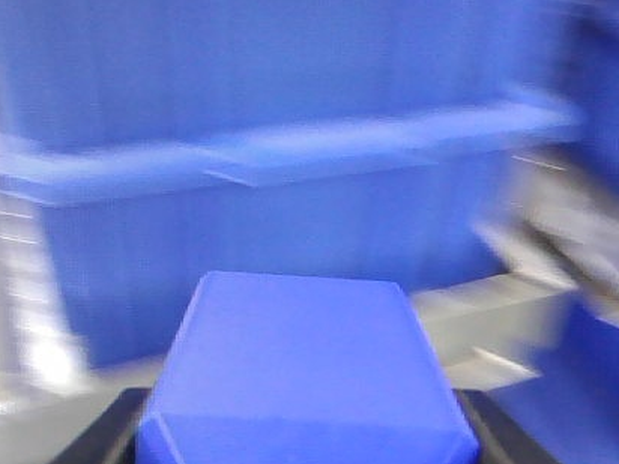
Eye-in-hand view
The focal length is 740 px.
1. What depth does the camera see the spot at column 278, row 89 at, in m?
Roughly 0.468 m
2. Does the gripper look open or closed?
Its dark parts are apart on either side of a blue object, so it does not look fully closed.
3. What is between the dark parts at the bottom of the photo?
A smooth blue object
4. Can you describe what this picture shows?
A smooth blue object is close to the camera between dark parts at the bottom, with a blurry blue ridged structure and pale edges behind it.
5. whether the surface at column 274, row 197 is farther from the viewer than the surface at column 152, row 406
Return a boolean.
True
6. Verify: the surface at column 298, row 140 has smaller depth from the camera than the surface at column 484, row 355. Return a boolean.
True
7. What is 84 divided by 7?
12
